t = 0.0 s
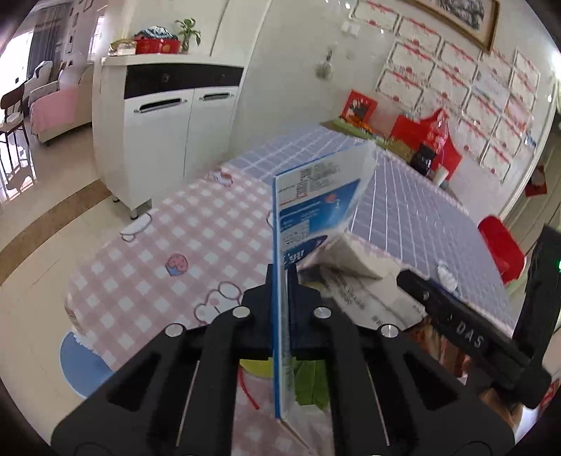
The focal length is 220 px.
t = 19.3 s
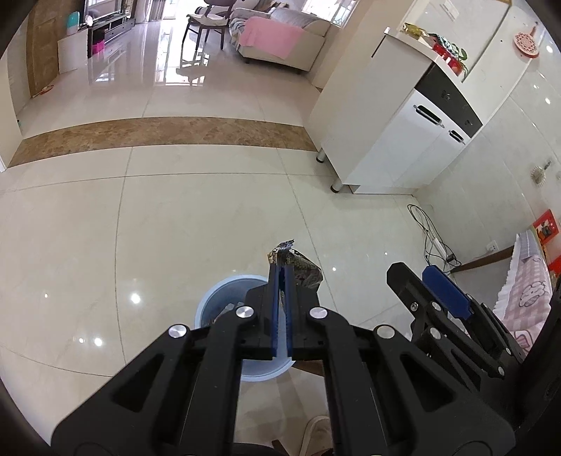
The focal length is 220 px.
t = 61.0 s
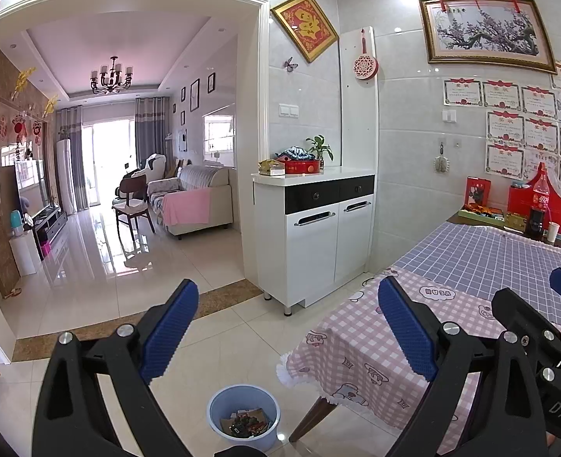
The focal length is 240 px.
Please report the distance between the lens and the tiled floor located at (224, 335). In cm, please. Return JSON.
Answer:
{"value_cm": 130.9}
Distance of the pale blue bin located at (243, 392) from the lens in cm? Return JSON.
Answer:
{"value_cm": 73.2}
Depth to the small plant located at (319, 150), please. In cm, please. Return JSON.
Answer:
{"value_cm": 157.8}
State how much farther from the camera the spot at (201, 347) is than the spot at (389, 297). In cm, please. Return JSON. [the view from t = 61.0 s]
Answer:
{"value_cm": 110.1}
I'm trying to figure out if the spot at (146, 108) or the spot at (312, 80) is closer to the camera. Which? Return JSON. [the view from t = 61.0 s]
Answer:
{"value": "spot at (312, 80)"}
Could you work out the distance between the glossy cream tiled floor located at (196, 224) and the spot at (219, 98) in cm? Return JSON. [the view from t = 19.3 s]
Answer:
{"value_cm": 103.0}
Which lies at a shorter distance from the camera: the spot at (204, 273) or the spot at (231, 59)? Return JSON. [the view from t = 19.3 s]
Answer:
{"value": "spot at (204, 273)"}
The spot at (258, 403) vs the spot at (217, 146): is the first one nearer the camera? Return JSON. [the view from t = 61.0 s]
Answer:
{"value": true}
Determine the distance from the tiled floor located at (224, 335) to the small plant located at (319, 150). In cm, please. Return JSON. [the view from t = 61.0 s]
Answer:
{"value_cm": 135.4}
